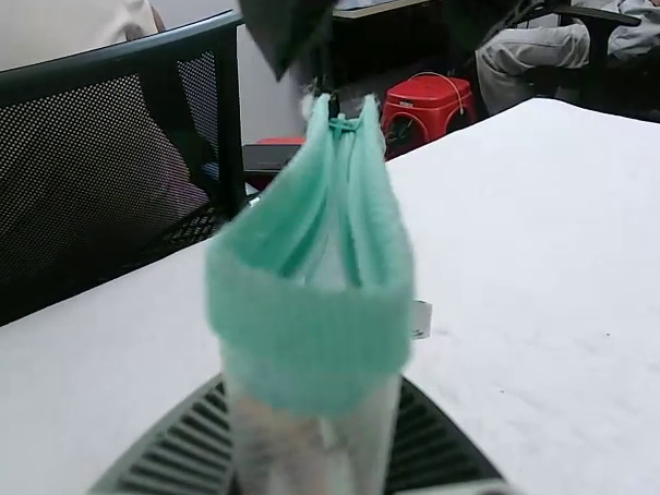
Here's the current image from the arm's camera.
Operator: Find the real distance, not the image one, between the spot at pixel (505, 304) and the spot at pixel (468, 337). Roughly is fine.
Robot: about 4 centimetres
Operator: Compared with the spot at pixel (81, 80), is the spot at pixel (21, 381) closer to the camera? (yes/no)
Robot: yes
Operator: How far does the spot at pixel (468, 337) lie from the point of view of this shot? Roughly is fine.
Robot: about 32 centimetres
